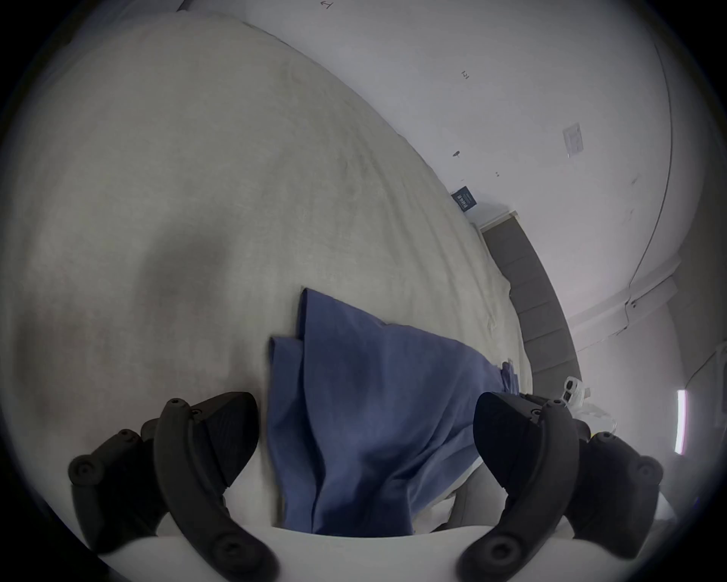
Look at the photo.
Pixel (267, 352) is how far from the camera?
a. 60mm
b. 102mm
b
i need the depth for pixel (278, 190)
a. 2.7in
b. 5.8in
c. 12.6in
b
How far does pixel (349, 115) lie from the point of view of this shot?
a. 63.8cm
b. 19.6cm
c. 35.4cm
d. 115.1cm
c
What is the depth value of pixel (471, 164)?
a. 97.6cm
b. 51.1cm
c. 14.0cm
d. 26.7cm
a
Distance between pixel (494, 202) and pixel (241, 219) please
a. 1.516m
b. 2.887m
a
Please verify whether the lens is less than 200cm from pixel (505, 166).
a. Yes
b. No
a
